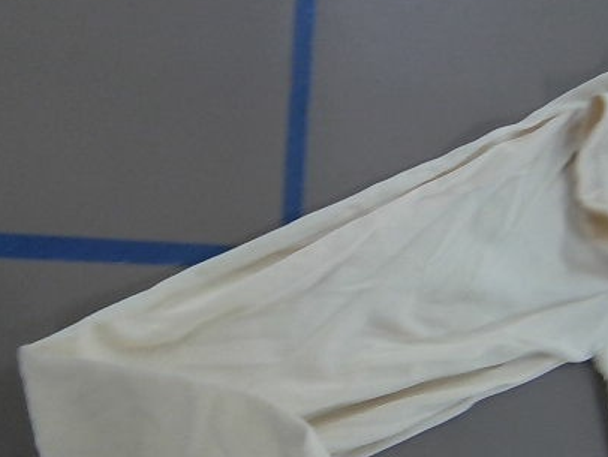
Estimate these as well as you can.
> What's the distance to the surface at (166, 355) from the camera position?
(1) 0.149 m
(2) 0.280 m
(2) 0.280 m
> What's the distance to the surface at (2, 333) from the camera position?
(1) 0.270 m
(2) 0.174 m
(1) 0.270 m
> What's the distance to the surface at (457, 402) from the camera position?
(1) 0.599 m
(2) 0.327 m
(2) 0.327 m
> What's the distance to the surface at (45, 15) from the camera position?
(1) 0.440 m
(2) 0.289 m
(2) 0.289 m
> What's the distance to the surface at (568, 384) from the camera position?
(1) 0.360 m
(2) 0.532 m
(1) 0.360 m
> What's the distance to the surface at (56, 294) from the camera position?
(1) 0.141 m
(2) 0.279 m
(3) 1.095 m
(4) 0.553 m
(2) 0.279 m
